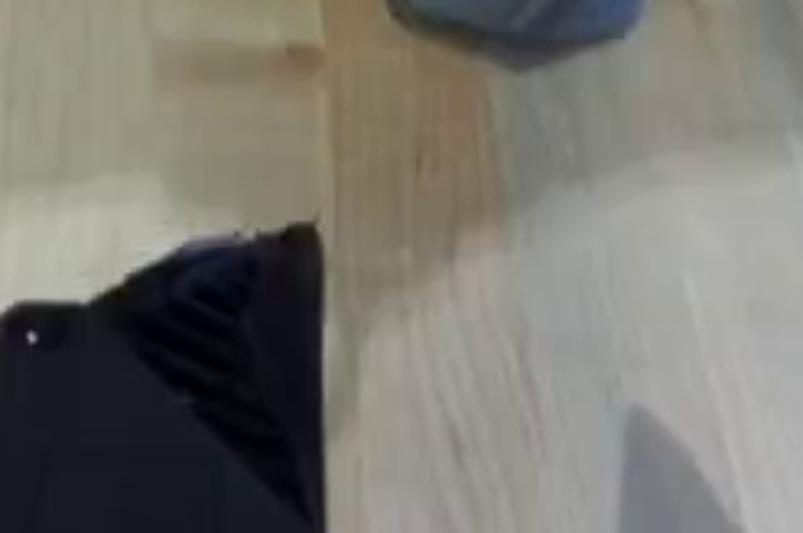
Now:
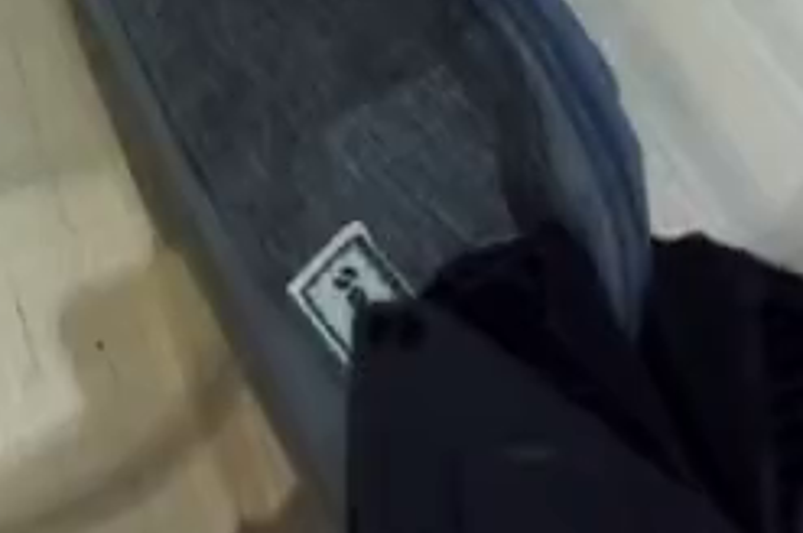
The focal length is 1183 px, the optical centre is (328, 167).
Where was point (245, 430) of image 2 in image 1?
out of view
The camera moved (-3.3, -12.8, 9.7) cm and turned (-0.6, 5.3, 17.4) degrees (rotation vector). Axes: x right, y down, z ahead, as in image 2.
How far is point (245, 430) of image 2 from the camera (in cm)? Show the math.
Same point in image 1: out of view, so can't triangulate
Depth by eye ≈ 25.3 cm
